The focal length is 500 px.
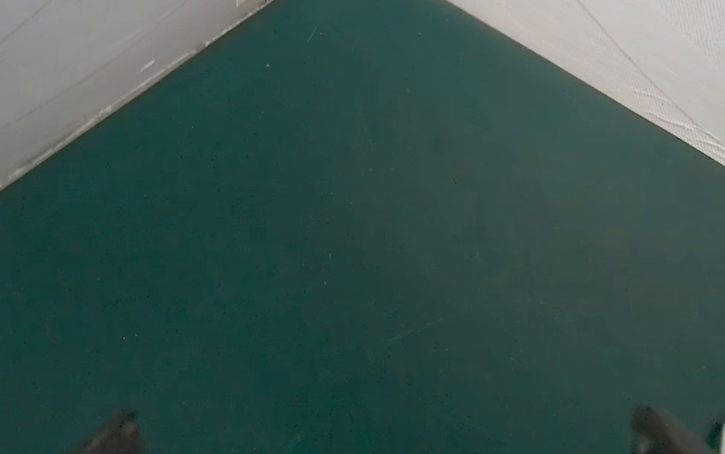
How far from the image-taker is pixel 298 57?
1.398 feet

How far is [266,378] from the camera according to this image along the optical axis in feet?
0.975

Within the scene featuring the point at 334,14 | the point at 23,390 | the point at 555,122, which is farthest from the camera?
the point at 334,14

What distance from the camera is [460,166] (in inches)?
15.47

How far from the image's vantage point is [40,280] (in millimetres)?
306

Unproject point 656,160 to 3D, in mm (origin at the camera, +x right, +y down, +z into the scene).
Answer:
(259, -56, 427)

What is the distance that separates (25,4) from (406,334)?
300 millimetres

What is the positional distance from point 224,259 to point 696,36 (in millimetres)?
411

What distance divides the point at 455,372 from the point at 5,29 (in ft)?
1.091

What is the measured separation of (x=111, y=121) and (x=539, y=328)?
32.8 centimetres

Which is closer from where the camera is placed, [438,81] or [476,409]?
[476,409]

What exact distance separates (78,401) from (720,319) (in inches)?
16.13

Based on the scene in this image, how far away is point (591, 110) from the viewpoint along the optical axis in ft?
1.467

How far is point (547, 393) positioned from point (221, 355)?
194mm

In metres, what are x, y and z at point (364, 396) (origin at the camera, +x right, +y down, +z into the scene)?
(0.002, 0.087, 0.300)

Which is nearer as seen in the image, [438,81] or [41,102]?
[41,102]

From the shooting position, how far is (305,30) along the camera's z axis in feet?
1.460

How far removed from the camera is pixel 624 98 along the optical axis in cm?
46.7

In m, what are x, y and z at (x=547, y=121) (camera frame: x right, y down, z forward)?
(0.164, -0.089, 0.431)

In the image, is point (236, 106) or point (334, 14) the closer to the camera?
point (236, 106)

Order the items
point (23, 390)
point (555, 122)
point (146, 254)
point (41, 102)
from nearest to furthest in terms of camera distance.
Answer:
point (23, 390) < point (146, 254) < point (41, 102) < point (555, 122)

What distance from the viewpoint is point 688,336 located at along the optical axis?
347mm

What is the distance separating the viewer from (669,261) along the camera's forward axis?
37.7 cm
